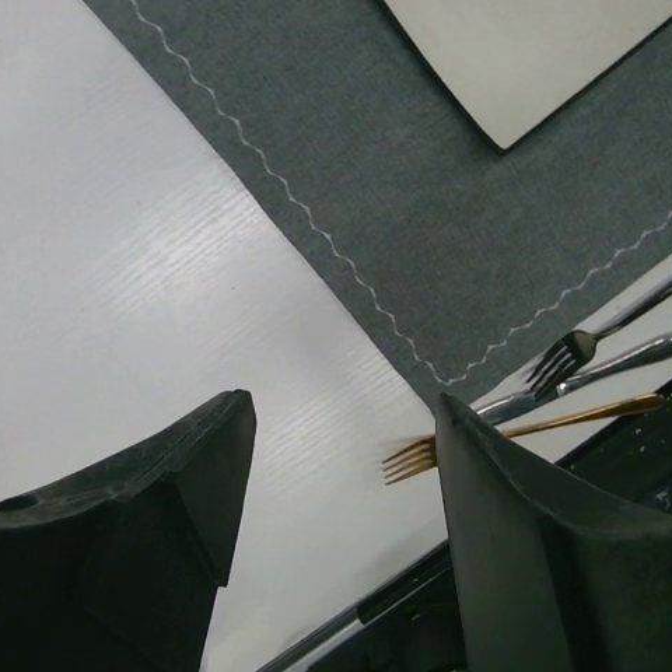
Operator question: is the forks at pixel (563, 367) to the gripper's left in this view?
no
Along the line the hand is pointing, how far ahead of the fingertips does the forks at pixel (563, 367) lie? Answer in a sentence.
For the fingertips to be even with the forks at pixel (563, 367), the arm must advance 147 mm.
